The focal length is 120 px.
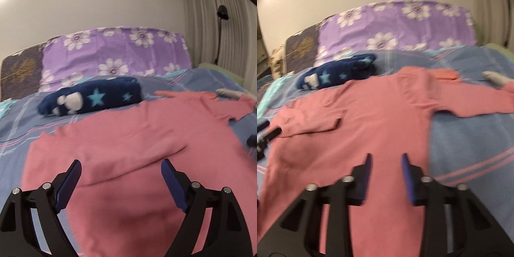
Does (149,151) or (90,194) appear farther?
(149,151)

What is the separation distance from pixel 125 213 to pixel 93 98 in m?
0.327

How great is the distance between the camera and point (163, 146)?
0.218 metres

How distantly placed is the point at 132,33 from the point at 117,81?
896 millimetres

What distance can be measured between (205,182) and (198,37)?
1.681 m

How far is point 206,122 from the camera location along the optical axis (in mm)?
272

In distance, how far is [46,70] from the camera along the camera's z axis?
0.739 meters

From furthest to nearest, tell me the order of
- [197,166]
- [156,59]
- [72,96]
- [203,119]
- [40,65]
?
[156,59]
[40,65]
[72,96]
[203,119]
[197,166]

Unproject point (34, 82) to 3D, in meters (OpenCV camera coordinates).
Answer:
(-0.754, -0.377, 0.712)

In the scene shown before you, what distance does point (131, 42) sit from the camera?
0.890m

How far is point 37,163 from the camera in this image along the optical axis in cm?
18.3

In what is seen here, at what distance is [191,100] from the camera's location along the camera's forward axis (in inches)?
14.36

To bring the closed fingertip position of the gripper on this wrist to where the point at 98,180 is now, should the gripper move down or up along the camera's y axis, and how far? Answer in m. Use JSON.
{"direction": "down", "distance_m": 0.042}

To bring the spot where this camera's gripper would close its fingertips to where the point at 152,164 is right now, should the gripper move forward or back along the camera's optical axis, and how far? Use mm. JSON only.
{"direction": "forward", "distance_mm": 57}

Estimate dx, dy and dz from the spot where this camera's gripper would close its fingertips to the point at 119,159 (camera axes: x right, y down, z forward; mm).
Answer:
(-8, 17, 65)

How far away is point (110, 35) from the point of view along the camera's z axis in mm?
829

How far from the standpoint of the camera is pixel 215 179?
0.151 metres

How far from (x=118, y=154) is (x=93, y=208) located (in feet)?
0.327

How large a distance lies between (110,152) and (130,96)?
21.4 centimetres

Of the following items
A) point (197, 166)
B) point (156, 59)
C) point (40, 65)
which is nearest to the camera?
point (197, 166)

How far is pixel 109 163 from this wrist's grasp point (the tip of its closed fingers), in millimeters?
66

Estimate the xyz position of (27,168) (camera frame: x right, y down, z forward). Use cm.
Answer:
(-20.2, 8.1, 17.4)

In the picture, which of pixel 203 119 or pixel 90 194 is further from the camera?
pixel 203 119

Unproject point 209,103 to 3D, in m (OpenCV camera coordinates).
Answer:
(0.256, -0.078, 0.315)

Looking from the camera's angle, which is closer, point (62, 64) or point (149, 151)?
point (149, 151)

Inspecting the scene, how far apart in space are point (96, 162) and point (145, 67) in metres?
0.978

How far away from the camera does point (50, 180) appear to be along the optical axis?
6.02 inches
